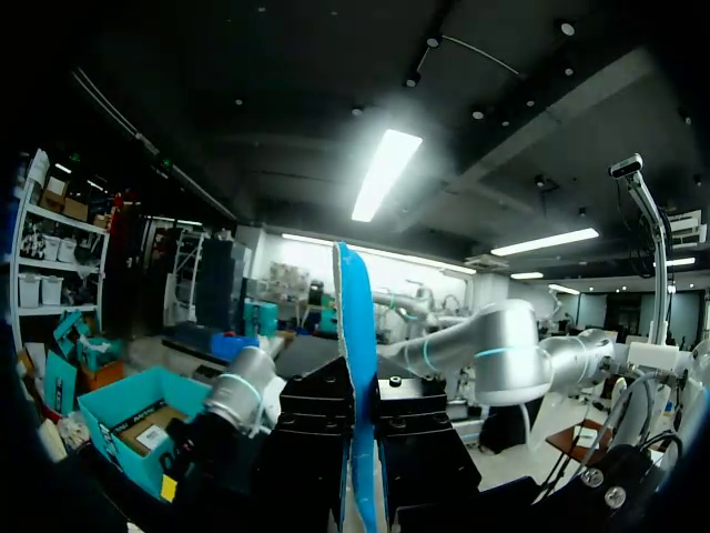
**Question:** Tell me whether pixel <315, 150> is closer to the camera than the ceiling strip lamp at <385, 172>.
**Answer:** nope

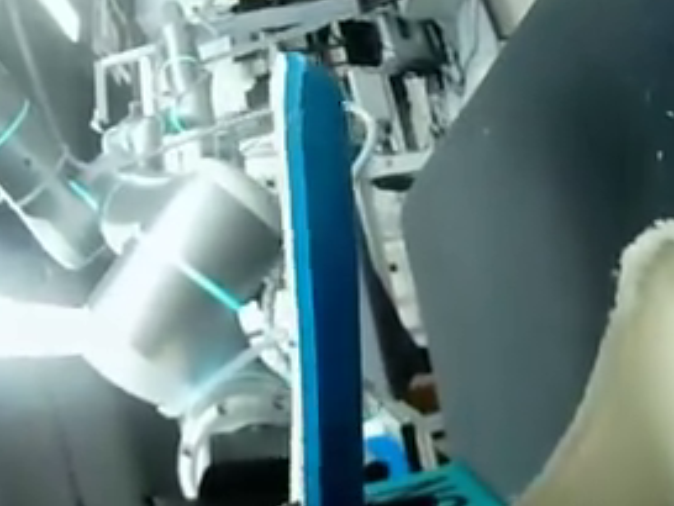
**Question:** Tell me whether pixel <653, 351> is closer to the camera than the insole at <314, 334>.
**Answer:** nope

